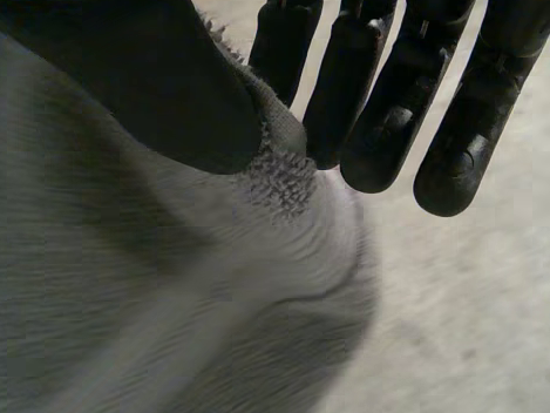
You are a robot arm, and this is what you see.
point (514, 331) distance to camera (cm): 56
point (474, 385) depth (cm): 53
point (396, 388) camera distance (cm): 53
